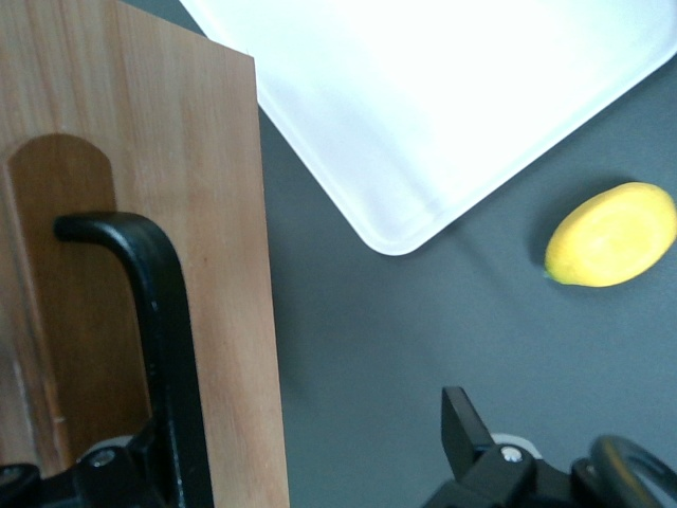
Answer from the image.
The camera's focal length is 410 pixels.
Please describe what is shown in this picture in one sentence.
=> A lemon and a white tray rest on a dark grey surface beside a light wooden object with a curved black bar over it, while black gripper parts are visible along the bottom edge.
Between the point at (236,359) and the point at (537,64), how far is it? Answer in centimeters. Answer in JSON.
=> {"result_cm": 27.8}
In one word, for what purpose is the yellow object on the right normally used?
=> Food
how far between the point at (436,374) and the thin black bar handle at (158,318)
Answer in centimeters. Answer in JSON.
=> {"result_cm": 30.6}
